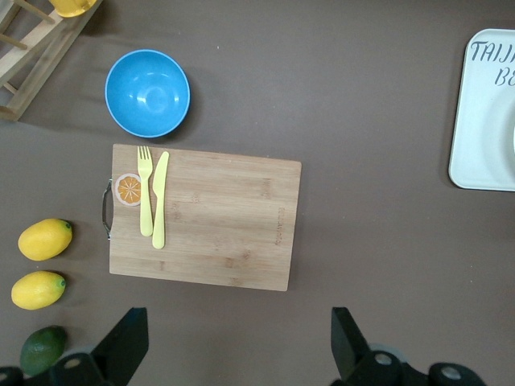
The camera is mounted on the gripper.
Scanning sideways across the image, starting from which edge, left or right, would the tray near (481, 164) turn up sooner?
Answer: right
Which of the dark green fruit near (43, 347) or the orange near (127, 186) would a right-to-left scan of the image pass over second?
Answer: the dark green fruit
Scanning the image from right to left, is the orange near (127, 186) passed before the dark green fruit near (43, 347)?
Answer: yes
